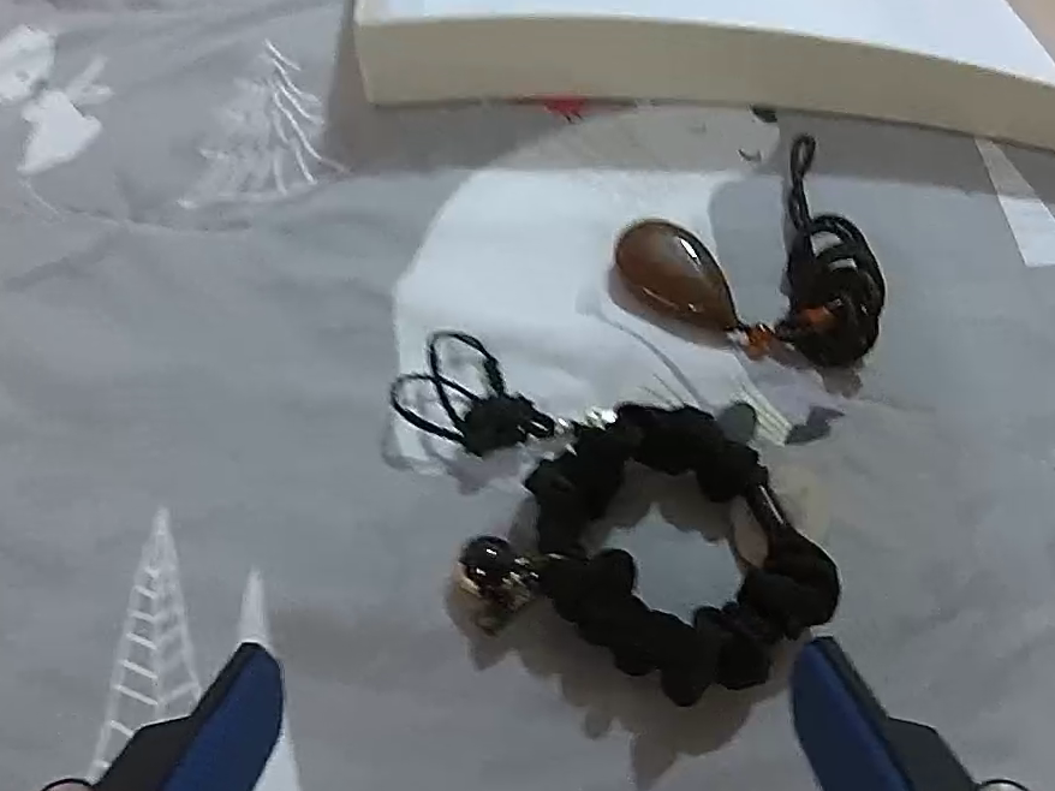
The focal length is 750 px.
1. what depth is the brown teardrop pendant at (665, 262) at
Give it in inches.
The camera is 7.3 in from the brown teardrop pendant at (665, 262).
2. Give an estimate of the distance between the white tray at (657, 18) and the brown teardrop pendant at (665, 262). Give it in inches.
About 3.1 in.
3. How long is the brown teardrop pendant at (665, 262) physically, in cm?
Probably 4.0 cm.
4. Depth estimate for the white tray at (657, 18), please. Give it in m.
Depth: 0.187 m.
